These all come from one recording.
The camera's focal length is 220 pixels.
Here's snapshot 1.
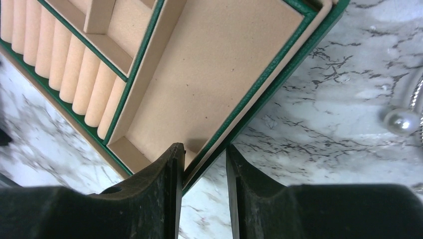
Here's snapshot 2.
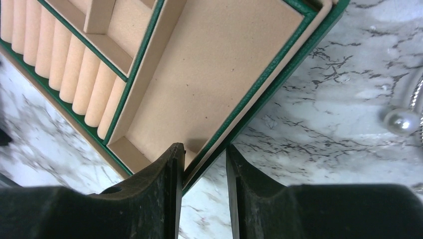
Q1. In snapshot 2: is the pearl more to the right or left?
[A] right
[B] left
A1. A

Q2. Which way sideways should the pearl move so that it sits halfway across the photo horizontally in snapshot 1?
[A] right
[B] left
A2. B

